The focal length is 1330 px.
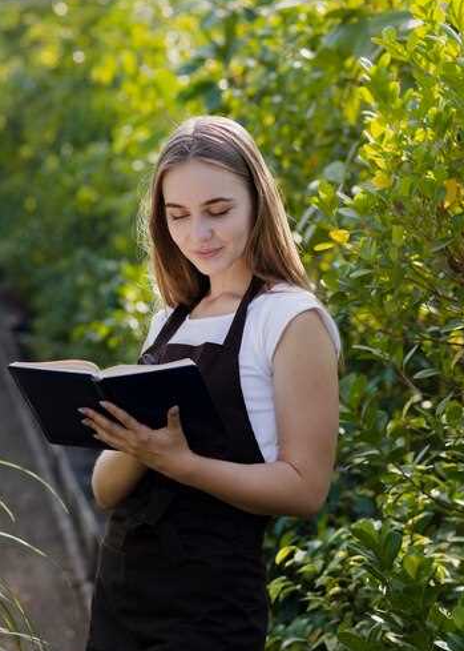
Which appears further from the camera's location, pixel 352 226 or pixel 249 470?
pixel 352 226

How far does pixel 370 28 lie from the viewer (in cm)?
326

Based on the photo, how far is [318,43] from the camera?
381 cm

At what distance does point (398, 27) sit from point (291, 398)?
1.49 meters

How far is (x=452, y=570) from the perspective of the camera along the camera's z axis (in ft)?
9.34

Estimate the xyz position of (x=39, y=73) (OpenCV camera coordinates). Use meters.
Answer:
(-1.54, -2.01, 10.70)

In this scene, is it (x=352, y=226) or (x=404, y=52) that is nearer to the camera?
(x=404, y=52)

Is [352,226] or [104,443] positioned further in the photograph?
[352,226]

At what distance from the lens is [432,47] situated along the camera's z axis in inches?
94.8

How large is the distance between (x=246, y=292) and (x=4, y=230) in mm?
9507

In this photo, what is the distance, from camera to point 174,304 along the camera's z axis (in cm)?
250

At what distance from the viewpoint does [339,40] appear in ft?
11.0

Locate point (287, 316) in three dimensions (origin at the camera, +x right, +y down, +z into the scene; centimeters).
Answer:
(9, -2, 219)

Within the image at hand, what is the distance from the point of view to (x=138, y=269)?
5.61m

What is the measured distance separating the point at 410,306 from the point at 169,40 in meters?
4.32

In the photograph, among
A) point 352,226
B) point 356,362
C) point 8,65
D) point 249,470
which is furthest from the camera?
point 8,65

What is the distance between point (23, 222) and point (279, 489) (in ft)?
28.8

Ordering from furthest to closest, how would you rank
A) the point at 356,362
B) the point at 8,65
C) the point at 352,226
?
the point at 8,65 → the point at 356,362 → the point at 352,226

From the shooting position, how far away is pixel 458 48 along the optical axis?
2.37m

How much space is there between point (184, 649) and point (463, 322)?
29.2 inches

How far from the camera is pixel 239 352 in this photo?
7.38ft

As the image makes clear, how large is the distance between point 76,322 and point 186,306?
5.42 metres

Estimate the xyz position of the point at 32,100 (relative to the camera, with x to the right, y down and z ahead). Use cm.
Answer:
(-163, -183, 1089)
